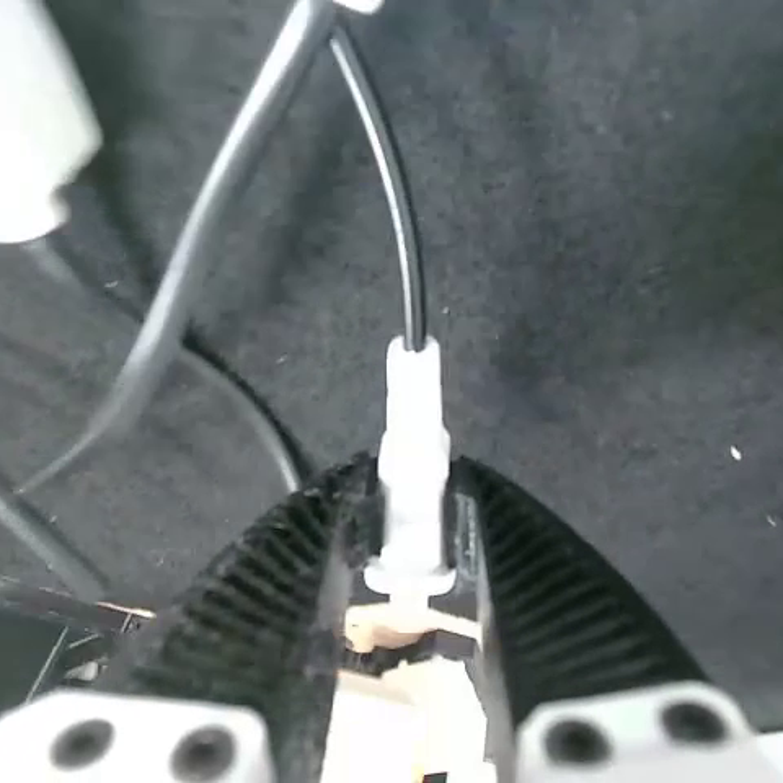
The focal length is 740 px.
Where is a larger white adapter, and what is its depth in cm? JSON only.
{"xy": [18, 126], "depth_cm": 10.1}
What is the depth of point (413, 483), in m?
0.12
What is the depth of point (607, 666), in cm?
8.7
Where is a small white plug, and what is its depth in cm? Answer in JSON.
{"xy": [410, 571], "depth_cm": 12.7}
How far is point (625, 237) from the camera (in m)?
0.12
